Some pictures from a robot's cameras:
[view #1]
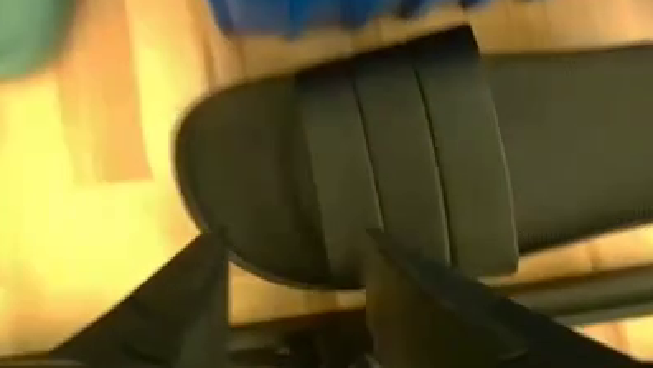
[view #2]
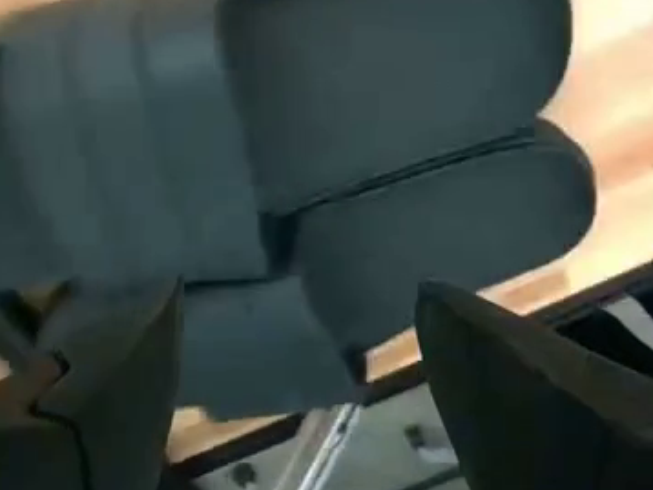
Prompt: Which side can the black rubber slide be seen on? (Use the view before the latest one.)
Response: right

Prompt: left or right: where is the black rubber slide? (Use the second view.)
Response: left

